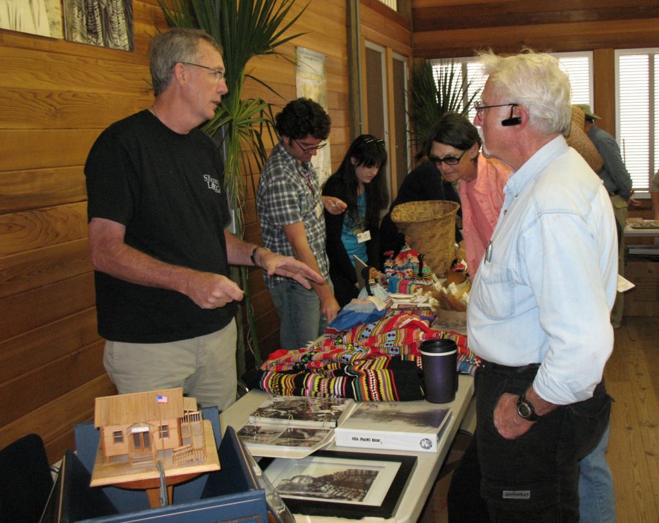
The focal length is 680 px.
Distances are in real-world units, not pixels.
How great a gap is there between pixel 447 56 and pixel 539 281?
721 cm

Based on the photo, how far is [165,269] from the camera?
172cm

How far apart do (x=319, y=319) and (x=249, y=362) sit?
3.42 feet

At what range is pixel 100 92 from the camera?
2.58 m

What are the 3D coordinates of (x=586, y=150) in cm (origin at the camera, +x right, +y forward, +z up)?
(191, 506, 82)

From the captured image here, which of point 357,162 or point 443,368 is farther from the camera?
point 357,162

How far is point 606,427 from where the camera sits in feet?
5.47

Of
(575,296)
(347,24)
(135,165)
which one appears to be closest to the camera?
(575,296)

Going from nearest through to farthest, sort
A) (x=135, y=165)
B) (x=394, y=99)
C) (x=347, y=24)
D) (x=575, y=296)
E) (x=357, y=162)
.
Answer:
(x=575, y=296) < (x=135, y=165) < (x=357, y=162) < (x=347, y=24) < (x=394, y=99)

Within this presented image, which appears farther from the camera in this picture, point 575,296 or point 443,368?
point 443,368

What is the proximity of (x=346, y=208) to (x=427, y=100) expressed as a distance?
447cm

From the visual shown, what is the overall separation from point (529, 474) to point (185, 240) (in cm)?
111

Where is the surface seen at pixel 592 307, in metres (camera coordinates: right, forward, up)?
(0.50, 1.30, -0.09)

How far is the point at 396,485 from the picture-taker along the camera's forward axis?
1.38 m

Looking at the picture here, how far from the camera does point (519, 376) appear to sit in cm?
148

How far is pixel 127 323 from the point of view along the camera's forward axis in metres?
1.89

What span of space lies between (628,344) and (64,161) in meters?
4.47

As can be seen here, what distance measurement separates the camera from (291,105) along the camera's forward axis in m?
2.97

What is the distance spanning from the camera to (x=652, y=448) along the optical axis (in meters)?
3.44

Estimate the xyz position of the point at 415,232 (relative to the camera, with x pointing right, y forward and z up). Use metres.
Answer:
(0.43, 3.41, 0.15)

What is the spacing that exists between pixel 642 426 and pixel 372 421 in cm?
264

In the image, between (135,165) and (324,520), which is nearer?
(324,520)

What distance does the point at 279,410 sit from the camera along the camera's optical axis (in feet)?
5.78
